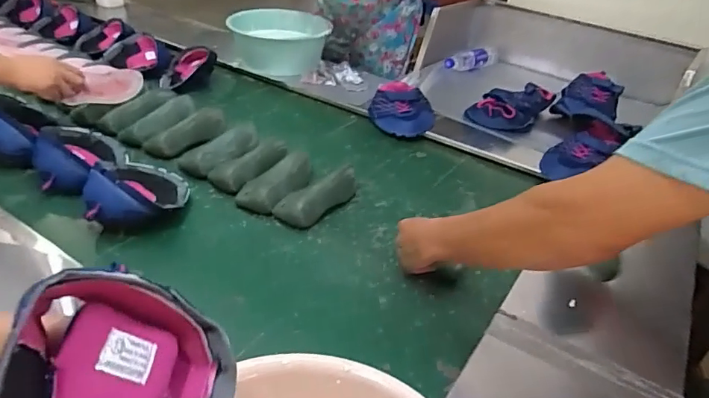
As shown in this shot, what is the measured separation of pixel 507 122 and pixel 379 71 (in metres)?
0.57

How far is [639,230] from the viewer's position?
0.44 meters

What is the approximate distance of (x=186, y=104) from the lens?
1.16 meters

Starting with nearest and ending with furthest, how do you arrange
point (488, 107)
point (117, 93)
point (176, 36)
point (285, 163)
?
point (285, 163)
point (117, 93)
point (488, 107)
point (176, 36)

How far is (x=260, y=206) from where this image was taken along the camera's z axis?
91.9 cm

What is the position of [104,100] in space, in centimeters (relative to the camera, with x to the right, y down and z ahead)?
(-57.3, -22.5, 112.8)

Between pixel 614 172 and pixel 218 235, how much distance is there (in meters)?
0.64

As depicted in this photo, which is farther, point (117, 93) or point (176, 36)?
point (176, 36)

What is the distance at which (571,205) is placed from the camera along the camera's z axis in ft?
1.55

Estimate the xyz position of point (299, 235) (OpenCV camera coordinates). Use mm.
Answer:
(-98, 65, 878)

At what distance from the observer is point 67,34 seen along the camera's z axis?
1.66 m

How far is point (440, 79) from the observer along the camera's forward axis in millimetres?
1556

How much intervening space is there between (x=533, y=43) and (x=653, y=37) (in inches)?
13.97

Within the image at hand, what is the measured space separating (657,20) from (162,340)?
5.546ft

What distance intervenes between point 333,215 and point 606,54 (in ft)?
3.92

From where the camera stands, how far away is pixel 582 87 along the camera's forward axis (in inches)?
51.73

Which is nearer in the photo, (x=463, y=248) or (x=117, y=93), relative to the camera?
(x=463, y=248)

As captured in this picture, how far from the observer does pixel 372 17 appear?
62.83 inches

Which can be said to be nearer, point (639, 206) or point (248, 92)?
point (639, 206)

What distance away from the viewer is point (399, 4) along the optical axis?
1.59 meters

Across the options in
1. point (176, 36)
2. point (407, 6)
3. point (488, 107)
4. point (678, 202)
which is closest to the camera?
point (678, 202)

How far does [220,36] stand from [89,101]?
2.647ft

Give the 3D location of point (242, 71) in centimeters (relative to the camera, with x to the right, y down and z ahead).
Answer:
(-35.1, -40.0, 153.6)
